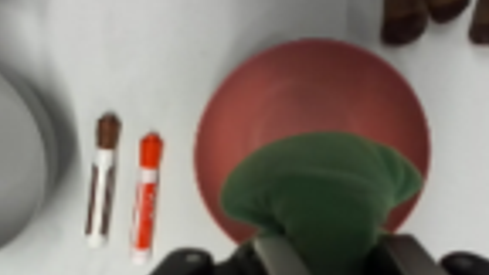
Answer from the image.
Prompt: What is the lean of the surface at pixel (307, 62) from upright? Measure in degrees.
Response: 28

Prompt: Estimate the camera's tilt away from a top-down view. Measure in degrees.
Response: 10

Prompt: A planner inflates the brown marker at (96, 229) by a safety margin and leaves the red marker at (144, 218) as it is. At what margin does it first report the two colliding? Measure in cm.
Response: 2.1

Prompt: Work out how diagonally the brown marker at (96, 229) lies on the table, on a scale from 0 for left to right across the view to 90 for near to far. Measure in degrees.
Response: 79

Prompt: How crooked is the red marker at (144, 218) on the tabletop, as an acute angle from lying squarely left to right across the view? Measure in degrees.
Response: 82

